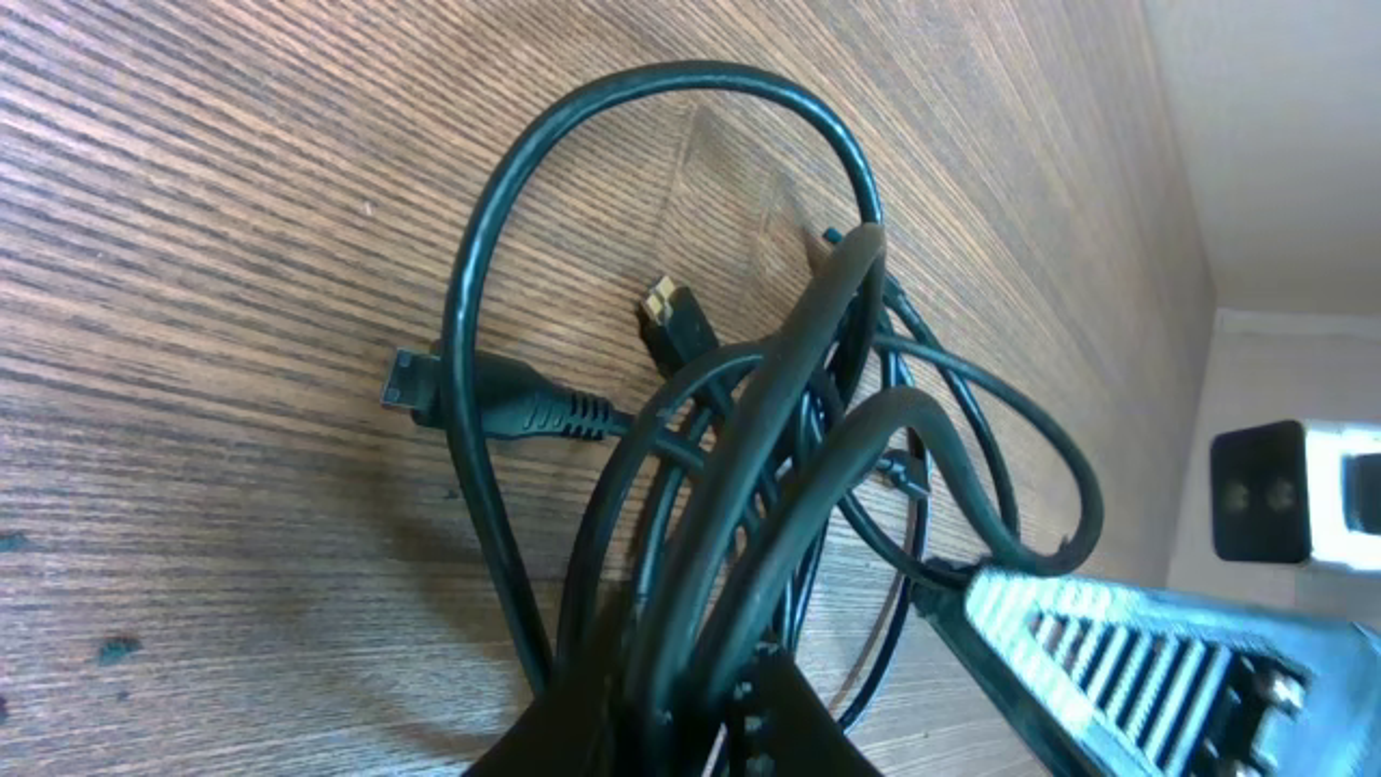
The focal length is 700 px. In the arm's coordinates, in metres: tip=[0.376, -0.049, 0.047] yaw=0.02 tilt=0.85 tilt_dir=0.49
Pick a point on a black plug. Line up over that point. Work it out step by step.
Black plug: pixel (529, 406)
Where the gripper would land: (487, 544)
Error right in the image: about 0.012 m
Error up in the image: about 0.026 m
Image right, in the arm's axes = (cos(yaw), sin(yaw)) = (cos(0.02), sin(0.02)) = (1.000, 0.020)
Image up, in the arm's axes = (-sin(yaw), cos(yaw)) = (-0.020, 1.000)
Move = error right * image right + error up * image up = 0.012 * (1.000, 0.020) + 0.026 * (-0.020, 1.000) = (0.011, 0.026) m
Target = tip + move = (0.376, -0.049) + (0.011, 0.026) = (0.387, -0.023) m
Length of the move = sqrt(0.011^2 + 0.026^2) = 0.028 m
Lined up before the move (within 0.02 m)? 0.028 >= 0.02, so no
